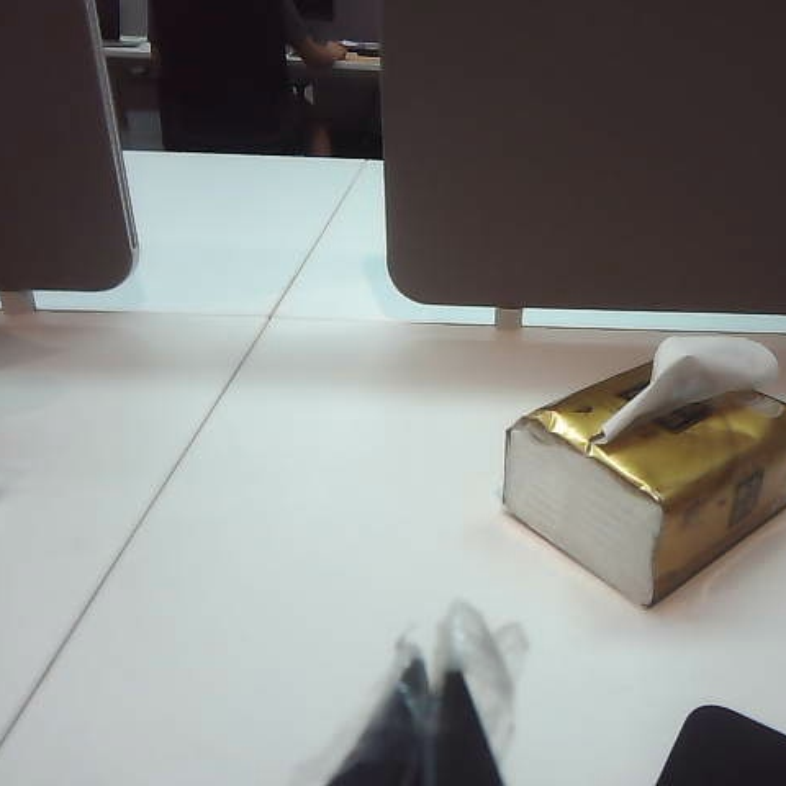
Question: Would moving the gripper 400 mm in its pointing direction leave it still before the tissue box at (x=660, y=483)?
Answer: No.

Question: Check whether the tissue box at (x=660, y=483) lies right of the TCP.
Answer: Yes.

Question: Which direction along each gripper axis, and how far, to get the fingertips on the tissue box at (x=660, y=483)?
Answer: 76 mm to the right, 113 mm down, 203 mm forward.

